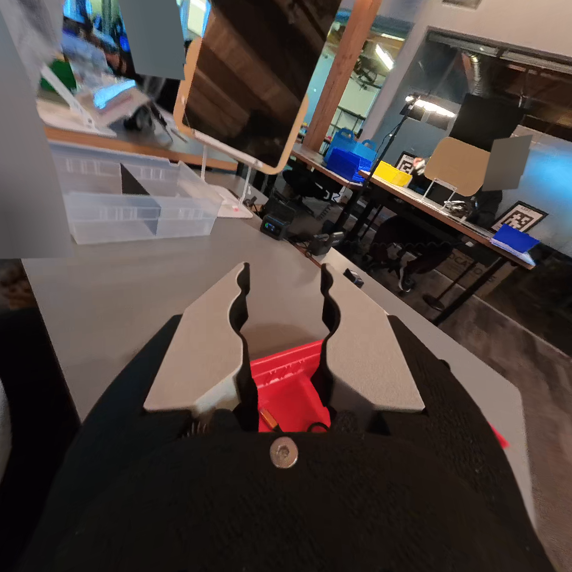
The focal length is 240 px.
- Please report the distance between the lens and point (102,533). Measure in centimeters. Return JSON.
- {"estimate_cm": 4.0}
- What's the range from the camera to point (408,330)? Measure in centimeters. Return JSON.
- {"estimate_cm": 8.6}
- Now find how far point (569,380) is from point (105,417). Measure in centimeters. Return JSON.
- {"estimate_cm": 385.0}
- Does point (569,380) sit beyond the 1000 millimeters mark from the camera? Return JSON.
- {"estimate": true}
